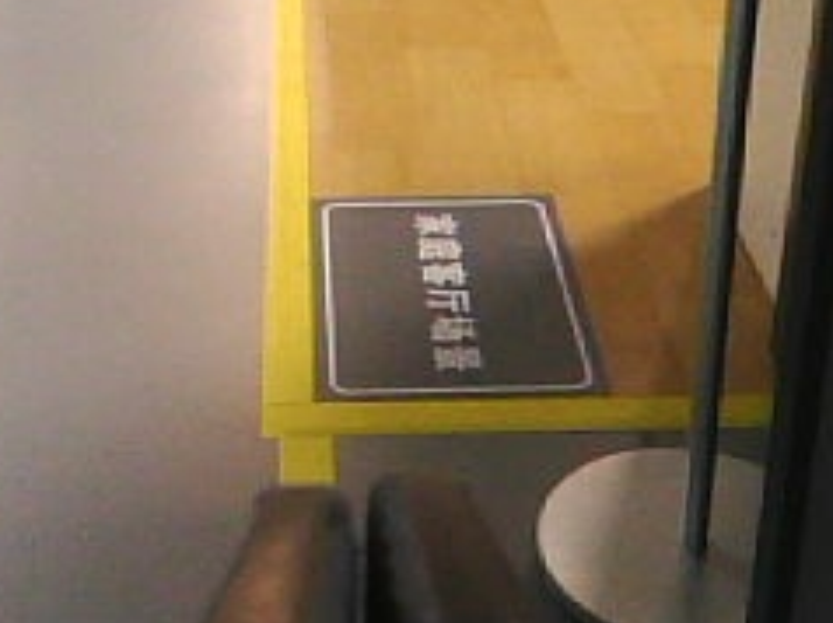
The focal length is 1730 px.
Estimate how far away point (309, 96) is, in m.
2.46
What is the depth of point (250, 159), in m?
2.27
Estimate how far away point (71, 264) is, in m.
2.03
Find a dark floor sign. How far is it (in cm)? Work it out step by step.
Position in the image: (446, 299)
Edges: (325, 299), (580, 292)
Apparent size = sqrt((580 - 325)**2 + (299 - 292)**2) = 255 px
True size ~ 28.9 cm
Distance from the camera = focal length * true size / apparent size = 1730 * 28.9 / 255 = 196.1 cm
